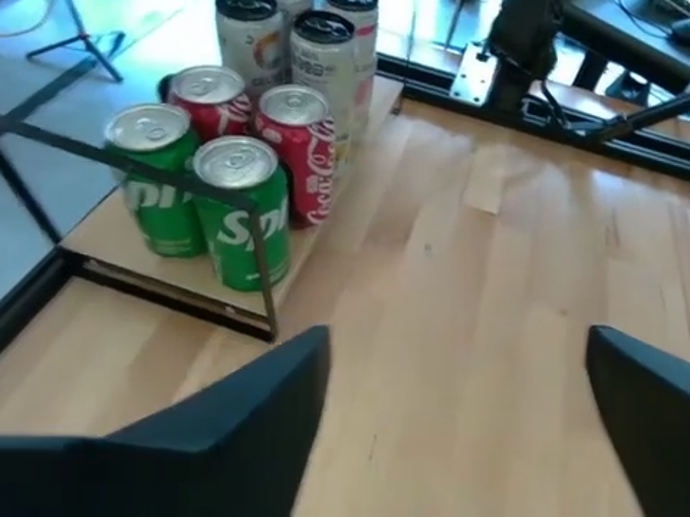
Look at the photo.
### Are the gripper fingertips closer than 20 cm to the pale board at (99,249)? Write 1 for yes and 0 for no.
0

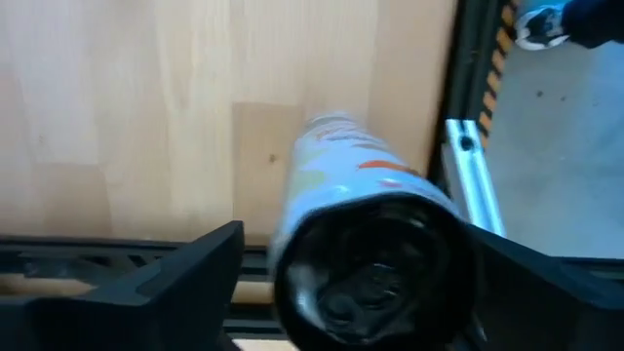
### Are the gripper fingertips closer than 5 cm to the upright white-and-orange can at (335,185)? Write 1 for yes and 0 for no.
1

